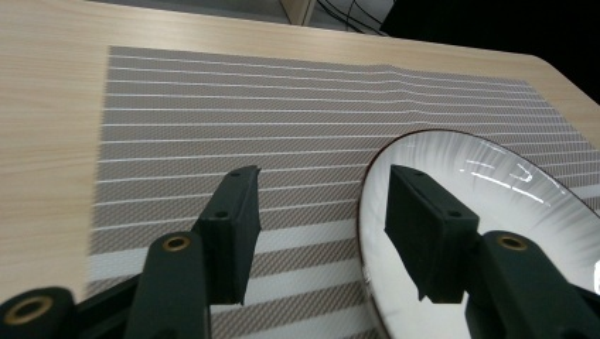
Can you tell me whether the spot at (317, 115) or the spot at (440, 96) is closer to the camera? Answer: The spot at (317, 115).
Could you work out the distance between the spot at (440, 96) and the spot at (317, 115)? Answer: 14.6 cm.
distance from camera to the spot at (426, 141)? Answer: 19.6 cm.
